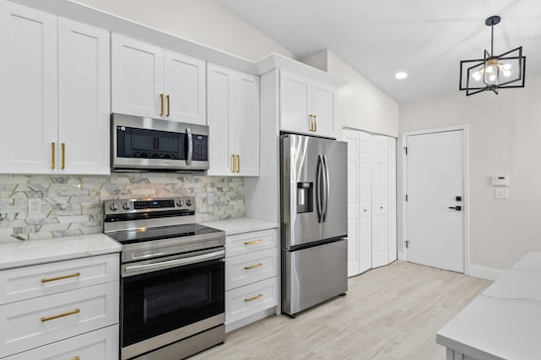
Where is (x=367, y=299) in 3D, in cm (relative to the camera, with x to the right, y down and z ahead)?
(108, 132, 333)

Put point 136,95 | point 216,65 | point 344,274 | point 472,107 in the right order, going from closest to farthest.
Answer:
point 136,95 < point 216,65 < point 344,274 < point 472,107

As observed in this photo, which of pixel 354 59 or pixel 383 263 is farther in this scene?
pixel 383 263

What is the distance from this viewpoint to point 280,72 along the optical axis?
3.01m

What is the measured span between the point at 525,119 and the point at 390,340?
3.19 m

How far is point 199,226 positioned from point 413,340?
6.71 ft

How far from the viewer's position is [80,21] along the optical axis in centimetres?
217

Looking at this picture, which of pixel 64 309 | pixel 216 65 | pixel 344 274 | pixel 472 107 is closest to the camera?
pixel 64 309

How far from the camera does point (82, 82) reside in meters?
2.18

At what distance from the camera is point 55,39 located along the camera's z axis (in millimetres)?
2080

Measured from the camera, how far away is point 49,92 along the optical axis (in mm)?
2067

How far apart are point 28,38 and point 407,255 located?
5.03 metres

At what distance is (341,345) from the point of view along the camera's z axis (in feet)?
7.93

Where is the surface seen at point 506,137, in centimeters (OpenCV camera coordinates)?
(301, -54, 375)

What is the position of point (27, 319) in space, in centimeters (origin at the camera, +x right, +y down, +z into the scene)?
(-133, 77, 175)

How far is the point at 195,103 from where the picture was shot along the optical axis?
8.86ft

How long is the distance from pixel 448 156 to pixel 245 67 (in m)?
3.15

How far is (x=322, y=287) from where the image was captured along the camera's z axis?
315 cm

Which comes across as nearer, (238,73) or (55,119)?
(55,119)

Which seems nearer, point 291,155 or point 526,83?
point 291,155

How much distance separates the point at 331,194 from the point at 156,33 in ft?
7.09

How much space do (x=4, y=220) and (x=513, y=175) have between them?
5.09 metres

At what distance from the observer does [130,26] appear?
2.29 meters
